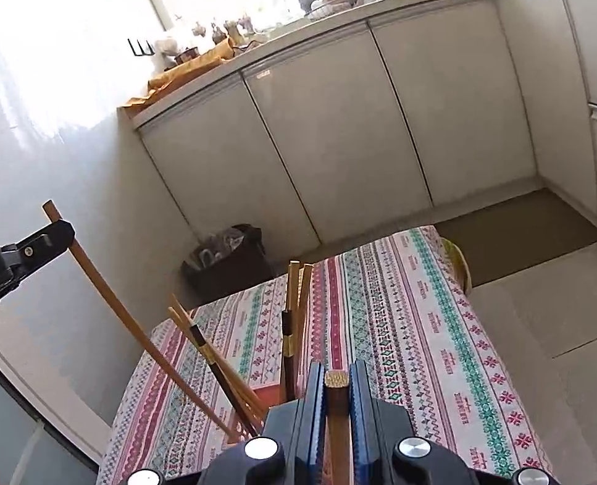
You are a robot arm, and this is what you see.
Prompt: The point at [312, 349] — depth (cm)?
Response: Around 51.3cm.

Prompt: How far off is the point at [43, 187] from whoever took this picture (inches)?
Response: Around 27.8in.

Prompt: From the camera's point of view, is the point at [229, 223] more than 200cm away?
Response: No.

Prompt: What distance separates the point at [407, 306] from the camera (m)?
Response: Around 0.501m.

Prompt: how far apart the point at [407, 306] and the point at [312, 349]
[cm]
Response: Around 14.4cm.

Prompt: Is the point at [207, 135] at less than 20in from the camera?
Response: No.

